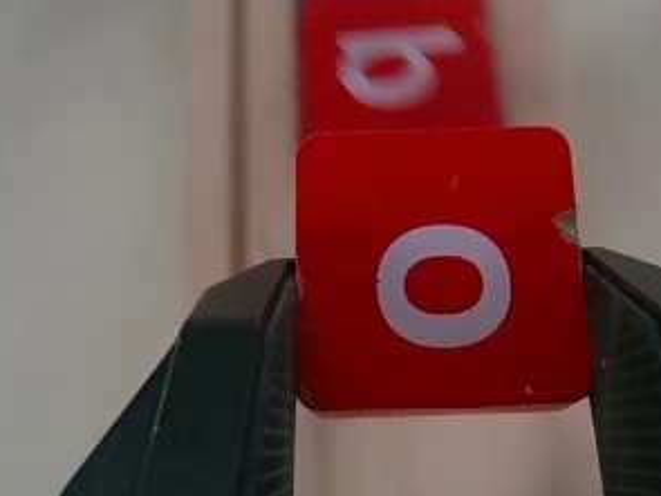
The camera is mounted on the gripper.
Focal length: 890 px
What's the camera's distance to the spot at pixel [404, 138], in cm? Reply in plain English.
The spot at pixel [404, 138] appears at a camera distance of 10.0 cm.
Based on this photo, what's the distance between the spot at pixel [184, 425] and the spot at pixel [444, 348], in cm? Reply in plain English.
The actual distance between the spot at pixel [184, 425] and the spot at pixel [444, 348] is close to 3.3 cm.
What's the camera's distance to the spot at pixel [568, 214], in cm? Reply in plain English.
From the lens, the spot at pixel [568, 214] is about 9.5 cm away.
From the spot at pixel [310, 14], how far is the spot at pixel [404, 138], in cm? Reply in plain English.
The distance of the spot at pixel [310, 14] from the spot at pixel [404, 138] is about 4.9 cm.
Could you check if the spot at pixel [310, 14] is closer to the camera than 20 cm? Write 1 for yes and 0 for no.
1
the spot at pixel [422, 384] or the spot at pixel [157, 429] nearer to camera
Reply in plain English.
When the spot at pixel [422, 384] and the spot at pixel [157, 429] are compared by distance to the camera, the closer is the spot at pixel [157, 429].
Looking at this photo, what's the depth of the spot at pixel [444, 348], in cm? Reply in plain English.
Looking through the camera, the spot at pixel [444, 348] is about 9.3 cm away.
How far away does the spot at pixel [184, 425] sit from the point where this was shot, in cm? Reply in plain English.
Along the camera's viewing axis, the spot at pixel [184, 425] is 6.8 cm out.
